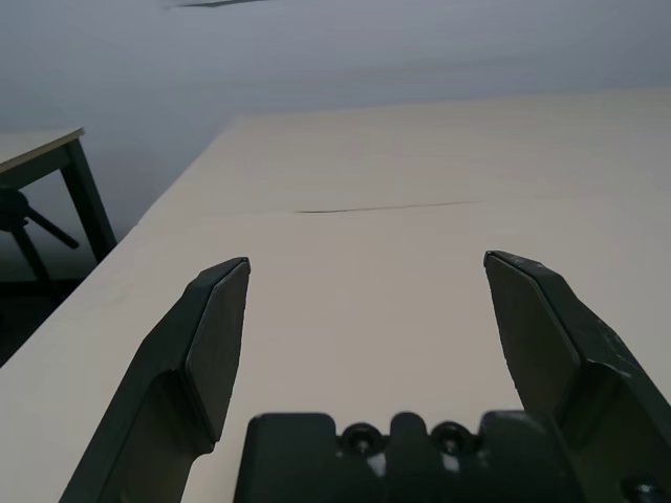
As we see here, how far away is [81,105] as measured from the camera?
1027 millimetres

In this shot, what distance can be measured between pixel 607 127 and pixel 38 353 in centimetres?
79.4

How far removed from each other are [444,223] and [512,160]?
220 mm

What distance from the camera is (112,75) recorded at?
0.97 meters

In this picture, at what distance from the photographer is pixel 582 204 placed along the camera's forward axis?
0.43m

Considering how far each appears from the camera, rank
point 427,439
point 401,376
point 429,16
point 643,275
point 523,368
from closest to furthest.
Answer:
point 427,439, point 523,368, point 401,376, point 643,275, point 429,16

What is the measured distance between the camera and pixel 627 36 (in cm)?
80.4

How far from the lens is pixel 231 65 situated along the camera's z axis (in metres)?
0.92

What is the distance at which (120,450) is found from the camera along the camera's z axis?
6.4 cm

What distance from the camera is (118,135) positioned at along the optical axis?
1.06m

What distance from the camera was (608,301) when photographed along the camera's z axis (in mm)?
290

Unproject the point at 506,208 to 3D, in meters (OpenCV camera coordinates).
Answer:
(0.179, -0.049, 0.432)

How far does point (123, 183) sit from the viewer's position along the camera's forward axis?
1.12 meters

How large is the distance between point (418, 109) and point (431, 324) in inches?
28.22

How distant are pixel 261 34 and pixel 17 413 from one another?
85.4 cm

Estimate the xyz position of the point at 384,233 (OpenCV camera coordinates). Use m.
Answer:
(0.046, -0.021, 0.401)

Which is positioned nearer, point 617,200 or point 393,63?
point 617,200

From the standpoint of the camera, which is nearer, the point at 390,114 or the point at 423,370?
the point at 423,370

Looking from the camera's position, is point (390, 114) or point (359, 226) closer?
point (359, 226)

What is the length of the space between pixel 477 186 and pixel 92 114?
3.267 ft

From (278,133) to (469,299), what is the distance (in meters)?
0.59

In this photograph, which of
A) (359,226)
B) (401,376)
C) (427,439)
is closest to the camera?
(427,439)

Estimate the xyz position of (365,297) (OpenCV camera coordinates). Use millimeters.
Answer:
(22, 32, 312)
